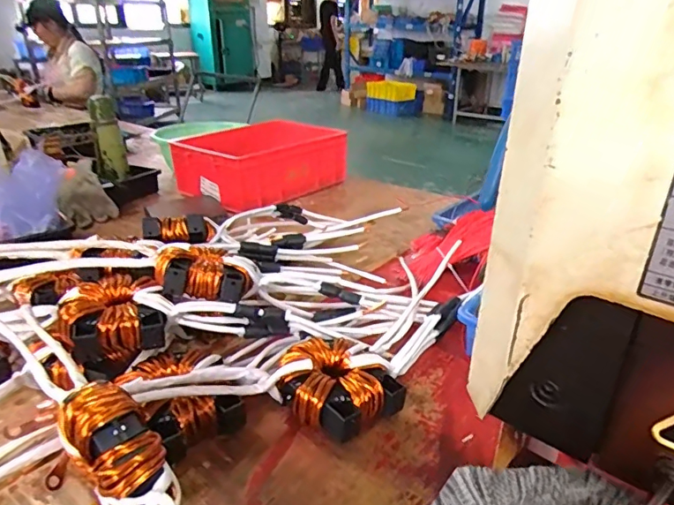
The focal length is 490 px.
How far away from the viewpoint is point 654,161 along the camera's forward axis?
138 mm

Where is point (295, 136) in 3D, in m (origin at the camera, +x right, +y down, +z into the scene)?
(-0.123, -0.341, 1.465)

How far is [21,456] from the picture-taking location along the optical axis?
505mm

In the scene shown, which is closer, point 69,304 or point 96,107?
point 69,304

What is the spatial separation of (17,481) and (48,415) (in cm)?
9.4

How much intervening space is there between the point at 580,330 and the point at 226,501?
425 mm

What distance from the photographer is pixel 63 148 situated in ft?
4.876

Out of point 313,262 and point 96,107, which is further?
point 96,107

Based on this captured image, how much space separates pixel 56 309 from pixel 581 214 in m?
0.660

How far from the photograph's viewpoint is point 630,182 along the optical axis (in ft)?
0.472

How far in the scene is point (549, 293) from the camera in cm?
17.1

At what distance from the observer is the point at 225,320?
660 millimetres

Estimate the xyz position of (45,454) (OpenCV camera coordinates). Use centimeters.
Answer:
(-30.6, 21.2, 51.9)

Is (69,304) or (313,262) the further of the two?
(313,262)

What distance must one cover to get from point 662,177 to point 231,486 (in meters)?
0.489

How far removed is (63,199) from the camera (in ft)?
3.800

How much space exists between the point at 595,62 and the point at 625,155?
0.093 ft

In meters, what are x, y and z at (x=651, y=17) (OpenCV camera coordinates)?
(0.083, -0.062, 0.130)

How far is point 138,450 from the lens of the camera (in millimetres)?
388

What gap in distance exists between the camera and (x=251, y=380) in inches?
22.47

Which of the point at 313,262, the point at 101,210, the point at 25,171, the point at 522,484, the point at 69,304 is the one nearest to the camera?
the point at 522,484

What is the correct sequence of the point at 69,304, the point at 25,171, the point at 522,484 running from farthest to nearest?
the point at 25,171
the point at 69,304
the point at 522,484

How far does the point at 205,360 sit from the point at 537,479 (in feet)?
1.575
